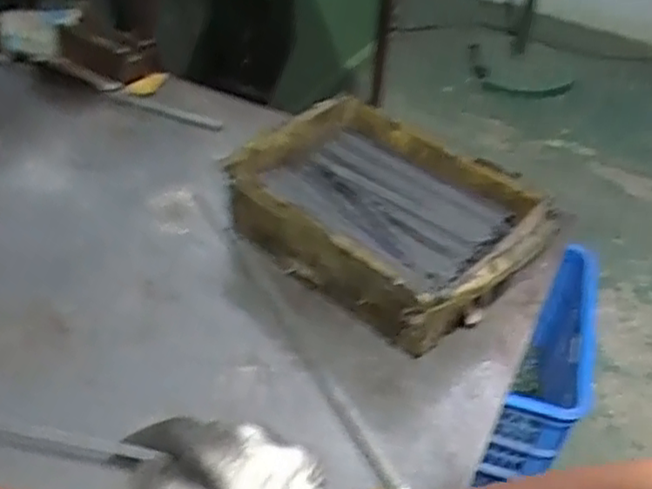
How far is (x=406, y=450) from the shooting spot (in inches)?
19.31

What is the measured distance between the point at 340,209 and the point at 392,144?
10.5 cm

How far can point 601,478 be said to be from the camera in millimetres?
377

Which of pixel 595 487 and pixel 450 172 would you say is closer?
pixel 595 487

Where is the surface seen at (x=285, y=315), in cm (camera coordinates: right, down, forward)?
(-3.4, 5.8, 56.5)

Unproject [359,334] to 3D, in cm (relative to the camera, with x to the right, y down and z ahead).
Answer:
(2.7, 7.4, 56.5)

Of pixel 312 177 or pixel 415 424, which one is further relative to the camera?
pixel 312 177

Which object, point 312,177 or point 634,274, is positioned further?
point 634,274

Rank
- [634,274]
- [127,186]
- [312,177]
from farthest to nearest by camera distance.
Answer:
[634,274]
[127,186]
[312,177]

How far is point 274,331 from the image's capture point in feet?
1.814

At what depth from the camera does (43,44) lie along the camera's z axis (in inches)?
33.23

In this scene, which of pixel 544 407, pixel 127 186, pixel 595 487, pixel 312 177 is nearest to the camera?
pixel 595 487

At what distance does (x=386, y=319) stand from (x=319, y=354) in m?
0.060

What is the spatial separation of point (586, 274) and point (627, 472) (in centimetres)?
96.1

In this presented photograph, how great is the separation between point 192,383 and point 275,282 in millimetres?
120

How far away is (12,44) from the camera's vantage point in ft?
2.818

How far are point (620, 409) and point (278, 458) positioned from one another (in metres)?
1.154

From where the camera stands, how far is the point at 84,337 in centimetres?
54.4

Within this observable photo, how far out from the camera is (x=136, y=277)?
0.611m

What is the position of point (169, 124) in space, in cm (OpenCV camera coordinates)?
(-16.8, -12.9, 73.7)

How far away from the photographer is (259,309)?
1.853 feet

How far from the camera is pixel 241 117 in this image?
73.9 cm

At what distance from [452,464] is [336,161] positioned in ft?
0.961
